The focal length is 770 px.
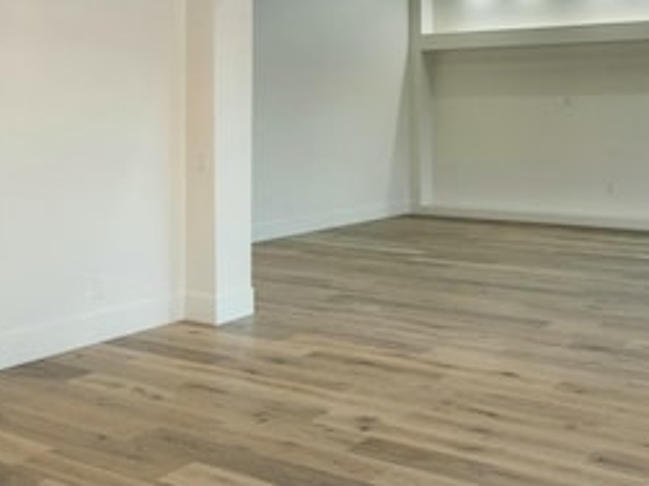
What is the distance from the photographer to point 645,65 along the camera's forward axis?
9.01m

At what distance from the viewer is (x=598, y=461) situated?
3271 millimetres

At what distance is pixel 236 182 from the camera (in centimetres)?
578

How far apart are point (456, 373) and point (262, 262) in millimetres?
3837

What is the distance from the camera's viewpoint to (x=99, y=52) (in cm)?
522

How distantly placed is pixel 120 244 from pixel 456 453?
2.97m

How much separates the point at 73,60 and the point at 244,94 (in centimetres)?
115

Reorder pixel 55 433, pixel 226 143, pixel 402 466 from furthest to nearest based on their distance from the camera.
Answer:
pixel 226 143 > pixel 55 433 > pixel 402 466

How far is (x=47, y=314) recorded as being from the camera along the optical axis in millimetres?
5243

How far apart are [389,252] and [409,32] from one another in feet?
13.2

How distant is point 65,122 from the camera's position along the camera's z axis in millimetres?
5115

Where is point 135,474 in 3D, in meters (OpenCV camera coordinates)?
(-0.72, 0.91, 3.54)

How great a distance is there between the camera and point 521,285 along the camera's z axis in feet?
21.6

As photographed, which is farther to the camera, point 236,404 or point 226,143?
point 226,143

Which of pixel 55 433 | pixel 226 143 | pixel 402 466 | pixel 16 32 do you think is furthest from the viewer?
pixel 226 143

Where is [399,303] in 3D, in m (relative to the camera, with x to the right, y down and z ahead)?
(0.61, 0.46, 6.14)

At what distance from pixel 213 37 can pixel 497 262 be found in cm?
366

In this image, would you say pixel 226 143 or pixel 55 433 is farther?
pixel 226 143

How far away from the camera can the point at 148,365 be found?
4986mm

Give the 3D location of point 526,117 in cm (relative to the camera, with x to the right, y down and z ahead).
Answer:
(275, -170, 1010)

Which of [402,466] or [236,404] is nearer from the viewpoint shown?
[402,466]

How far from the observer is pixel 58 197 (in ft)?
16.9

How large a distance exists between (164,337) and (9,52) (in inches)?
79.9
